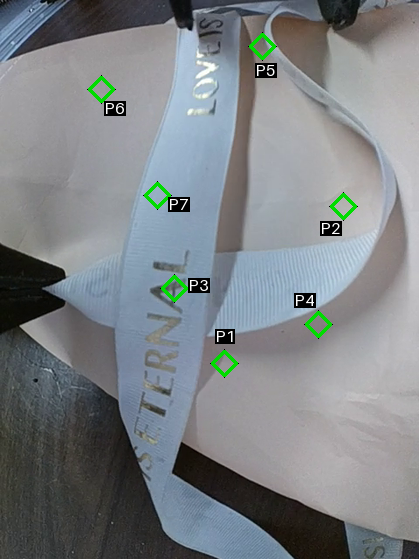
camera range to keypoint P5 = 0.10 meters
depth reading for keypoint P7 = 0.09 meters
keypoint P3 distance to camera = 0.08 meters
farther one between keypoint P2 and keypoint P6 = keypoint P6
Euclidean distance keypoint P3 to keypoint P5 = 0.11 meters
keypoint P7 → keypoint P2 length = 0.06 meters
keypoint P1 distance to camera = 0.09 meters
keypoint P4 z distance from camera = 0.08 meters
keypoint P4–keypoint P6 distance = 0.14 meters
